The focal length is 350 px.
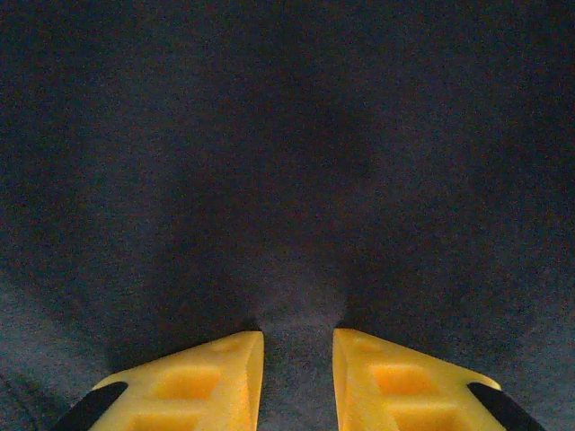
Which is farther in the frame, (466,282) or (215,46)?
(466,282)

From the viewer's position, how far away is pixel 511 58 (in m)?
0.068

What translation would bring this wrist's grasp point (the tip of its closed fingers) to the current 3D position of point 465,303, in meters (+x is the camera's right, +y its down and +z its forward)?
(0.045, -0.012, 0.000)

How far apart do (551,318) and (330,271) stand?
67mm

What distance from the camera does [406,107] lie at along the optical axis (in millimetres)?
69

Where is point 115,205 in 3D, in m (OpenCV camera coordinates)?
(-0.036, -0.002, 0.072)

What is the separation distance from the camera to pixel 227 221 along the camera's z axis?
75 millimetres

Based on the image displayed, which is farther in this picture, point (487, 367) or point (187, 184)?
point (487, 367)

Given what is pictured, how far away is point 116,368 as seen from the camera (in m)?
0.092

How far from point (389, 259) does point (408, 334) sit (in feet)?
0.087

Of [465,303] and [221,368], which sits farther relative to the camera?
[465,303]

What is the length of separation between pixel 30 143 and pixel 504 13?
0.297 ft

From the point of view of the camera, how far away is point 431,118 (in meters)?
0.071

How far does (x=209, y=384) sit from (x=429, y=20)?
81mm

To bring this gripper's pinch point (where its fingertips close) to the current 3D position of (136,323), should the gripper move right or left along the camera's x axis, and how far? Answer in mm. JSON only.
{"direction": "left", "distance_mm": 40}

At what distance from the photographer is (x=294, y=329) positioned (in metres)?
0.091

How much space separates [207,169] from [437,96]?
48mm

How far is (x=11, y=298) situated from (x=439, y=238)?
3.92 inches

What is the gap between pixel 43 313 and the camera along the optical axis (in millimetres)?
82

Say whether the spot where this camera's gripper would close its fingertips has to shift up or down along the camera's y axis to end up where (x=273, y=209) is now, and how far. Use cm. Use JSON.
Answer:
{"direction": "up", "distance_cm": 3.6}

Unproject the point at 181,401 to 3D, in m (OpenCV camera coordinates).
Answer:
(-0.018, 0.031, 0.058)

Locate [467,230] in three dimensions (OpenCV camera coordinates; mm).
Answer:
(41, 3, 82)

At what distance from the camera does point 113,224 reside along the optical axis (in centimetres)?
7.4

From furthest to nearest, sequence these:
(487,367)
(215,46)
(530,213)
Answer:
(487,367) → (530,213) → (215,46)

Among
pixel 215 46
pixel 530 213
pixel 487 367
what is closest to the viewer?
pixel 215 46

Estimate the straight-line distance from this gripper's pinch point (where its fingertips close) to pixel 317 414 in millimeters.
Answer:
29

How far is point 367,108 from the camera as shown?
0.224 feet
